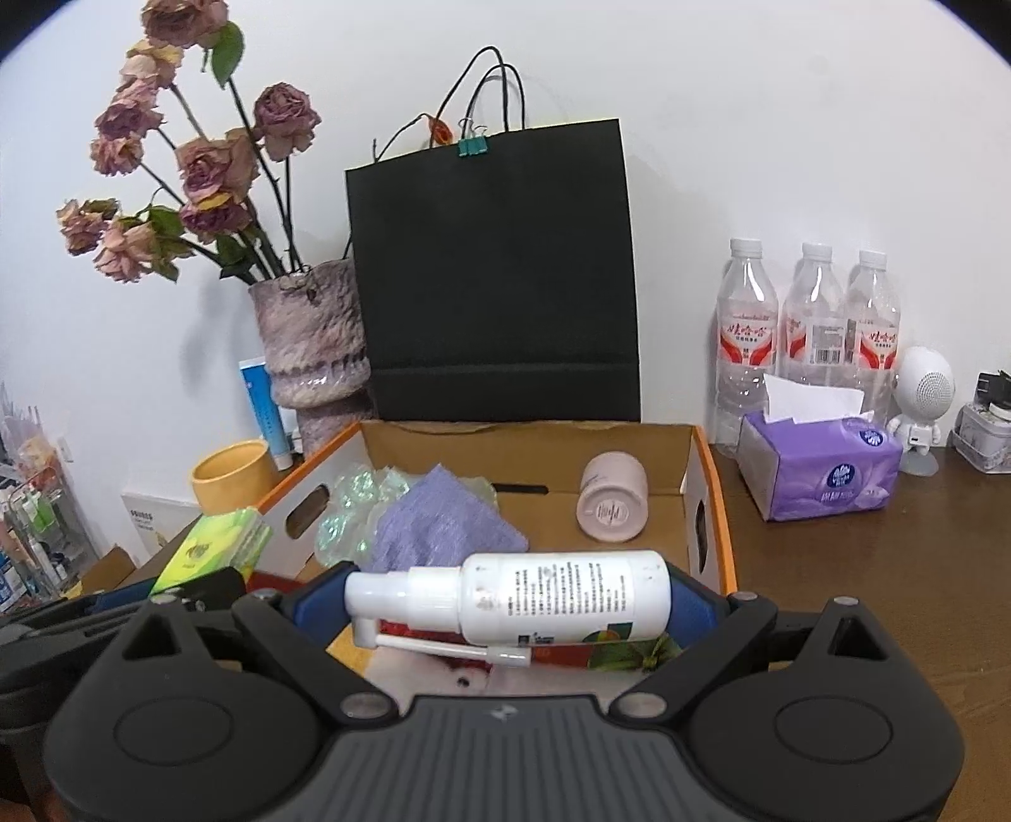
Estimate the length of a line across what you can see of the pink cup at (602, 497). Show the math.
Real size ≈ 5.3 cm
Edge pixels: (578, 497), (647, 497)
Size in pixels = 647 − 578 = 69 px
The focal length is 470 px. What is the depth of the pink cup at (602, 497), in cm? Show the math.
Distance from the camera = focal length × real size ÷ size in pixels = 470 × 5.3 ÷ 69 = 36.1 cm
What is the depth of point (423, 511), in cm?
33.6
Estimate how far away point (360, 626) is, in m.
0.123
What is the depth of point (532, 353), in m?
0.394
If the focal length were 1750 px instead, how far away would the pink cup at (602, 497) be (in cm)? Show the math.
Distance from the camera = focal length × real size ÷ size in pixels = 1750 × 5.3 ÷ 69 = 134.4 cm
